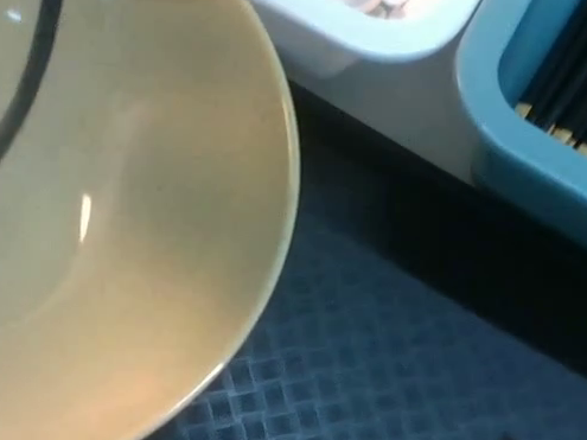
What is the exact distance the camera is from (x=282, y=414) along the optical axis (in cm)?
40.3

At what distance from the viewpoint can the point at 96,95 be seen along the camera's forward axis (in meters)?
0.402

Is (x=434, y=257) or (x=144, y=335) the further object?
(x=434, y=257)

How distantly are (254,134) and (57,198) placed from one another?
88 millimetres

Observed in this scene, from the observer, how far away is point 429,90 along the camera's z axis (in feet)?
1.504

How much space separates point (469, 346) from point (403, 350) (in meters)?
0.026

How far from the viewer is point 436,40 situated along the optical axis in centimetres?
37.4

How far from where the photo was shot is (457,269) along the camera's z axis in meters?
0.435

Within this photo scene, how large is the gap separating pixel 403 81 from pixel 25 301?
0.182 meters

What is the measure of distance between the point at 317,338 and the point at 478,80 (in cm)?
11.7

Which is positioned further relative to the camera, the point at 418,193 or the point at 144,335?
the point at 418,193

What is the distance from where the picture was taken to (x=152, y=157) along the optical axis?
39.9 centimetres

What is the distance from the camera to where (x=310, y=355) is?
1.353ft

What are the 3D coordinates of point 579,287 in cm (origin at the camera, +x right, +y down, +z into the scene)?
(11.5, 2.7, 43.9)

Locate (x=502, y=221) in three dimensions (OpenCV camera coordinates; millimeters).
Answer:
(84, 1, 438)

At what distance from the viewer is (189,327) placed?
35.7 cm

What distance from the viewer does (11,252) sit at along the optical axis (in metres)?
0.399

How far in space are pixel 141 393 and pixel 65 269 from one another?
0.079m

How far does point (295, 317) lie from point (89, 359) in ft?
0.282

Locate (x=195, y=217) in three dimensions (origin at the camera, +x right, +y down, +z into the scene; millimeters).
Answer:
(-35, -1, 382)
